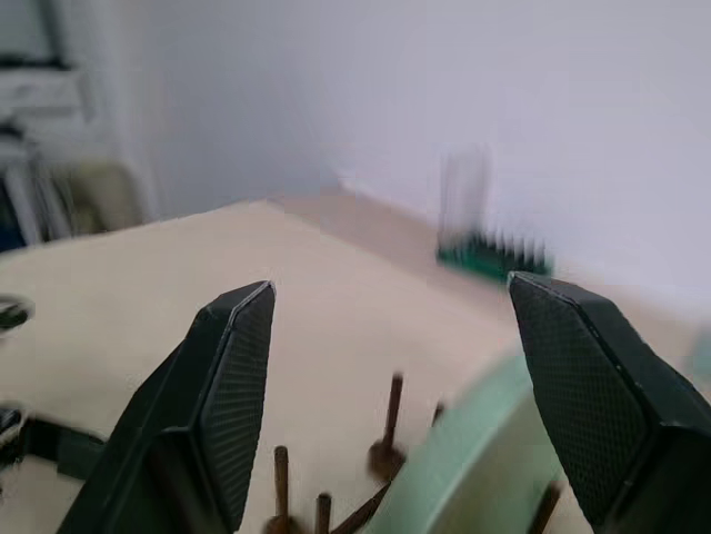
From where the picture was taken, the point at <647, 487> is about 0.061 metres away.
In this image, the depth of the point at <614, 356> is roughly 0.066 metres.
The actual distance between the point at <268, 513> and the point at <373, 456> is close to 0.085 metres.
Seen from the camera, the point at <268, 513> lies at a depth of 0.294 metres.
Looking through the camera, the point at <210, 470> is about 0.062 metres away.
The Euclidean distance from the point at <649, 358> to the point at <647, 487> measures 0.018 metres.
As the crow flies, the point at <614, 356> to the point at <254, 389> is 0.061 metres.
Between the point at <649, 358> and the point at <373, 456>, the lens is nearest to the point at <649, 358>.
